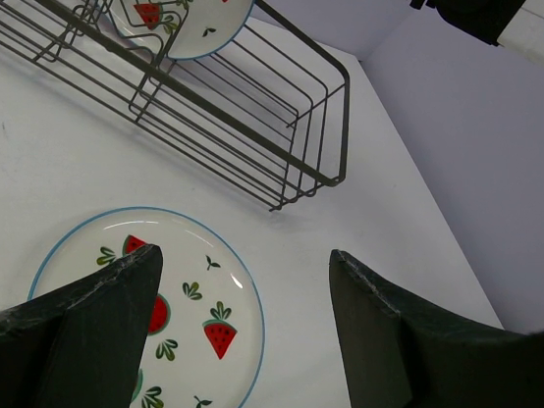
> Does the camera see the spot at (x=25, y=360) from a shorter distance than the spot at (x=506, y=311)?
yes
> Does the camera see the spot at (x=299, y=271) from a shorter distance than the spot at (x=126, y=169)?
no
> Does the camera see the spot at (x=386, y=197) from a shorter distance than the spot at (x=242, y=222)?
no
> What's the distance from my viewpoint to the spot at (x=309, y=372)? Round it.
The depth is 0.40 metres.
